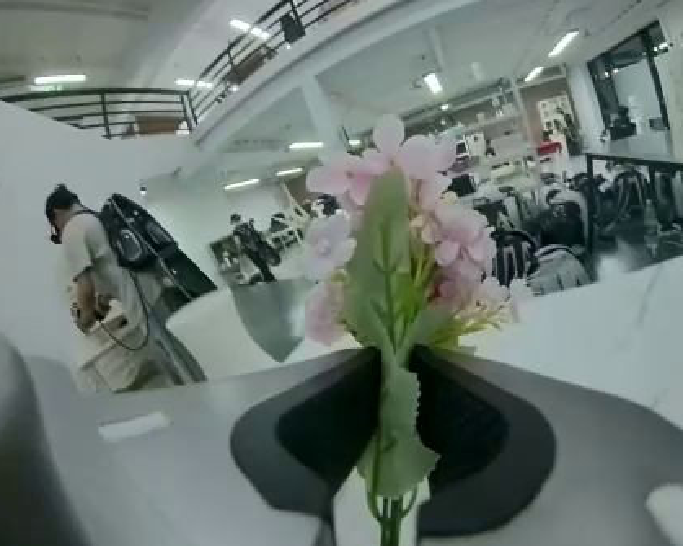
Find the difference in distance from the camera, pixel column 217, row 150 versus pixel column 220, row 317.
341 centimeters

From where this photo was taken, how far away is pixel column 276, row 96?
262 centimeters

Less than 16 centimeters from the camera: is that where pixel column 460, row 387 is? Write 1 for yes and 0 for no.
1

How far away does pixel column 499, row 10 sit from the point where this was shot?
135 centimeters

